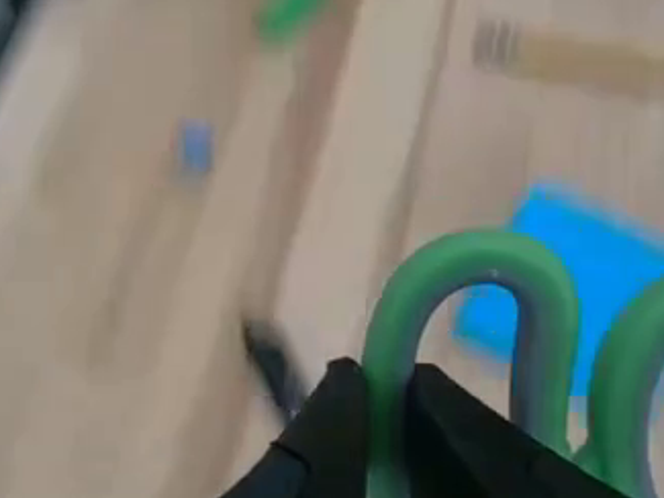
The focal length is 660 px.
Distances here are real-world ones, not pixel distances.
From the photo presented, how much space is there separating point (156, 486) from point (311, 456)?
210 millimetres

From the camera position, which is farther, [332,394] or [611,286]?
[611,286]

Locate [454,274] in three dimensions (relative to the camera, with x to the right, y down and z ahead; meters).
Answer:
(0.018, 0.004, 0.100)

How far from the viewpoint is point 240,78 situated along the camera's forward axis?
34.0cm

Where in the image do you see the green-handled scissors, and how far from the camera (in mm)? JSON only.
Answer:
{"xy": [624, 366], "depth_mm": 101}

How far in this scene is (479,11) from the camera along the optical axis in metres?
0.339

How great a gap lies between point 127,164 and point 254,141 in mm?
64

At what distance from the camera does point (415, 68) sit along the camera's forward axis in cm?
32.9

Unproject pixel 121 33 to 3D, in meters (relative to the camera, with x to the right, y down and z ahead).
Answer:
(-0.115, -0.118, 0.364)

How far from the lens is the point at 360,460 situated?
0.070 meters

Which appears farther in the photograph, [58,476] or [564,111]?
[564,111]

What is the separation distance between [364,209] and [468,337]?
0.075 m

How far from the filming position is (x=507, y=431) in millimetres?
78

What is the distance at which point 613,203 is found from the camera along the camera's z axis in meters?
0.284

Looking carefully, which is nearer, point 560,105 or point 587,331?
point 587,331

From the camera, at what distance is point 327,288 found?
0.932ft

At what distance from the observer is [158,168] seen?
0.323 metres

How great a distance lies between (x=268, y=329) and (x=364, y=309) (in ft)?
0.136
